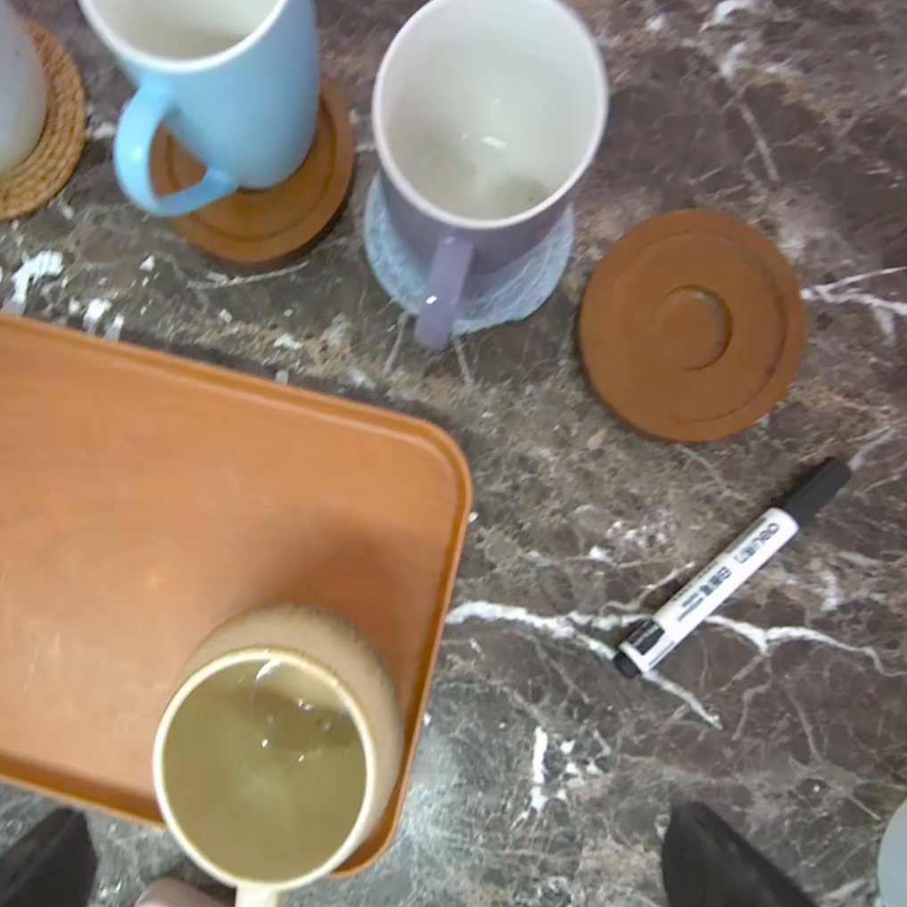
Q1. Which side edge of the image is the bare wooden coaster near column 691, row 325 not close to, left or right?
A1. left

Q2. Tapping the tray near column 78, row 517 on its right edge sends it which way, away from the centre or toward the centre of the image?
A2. away from the centre

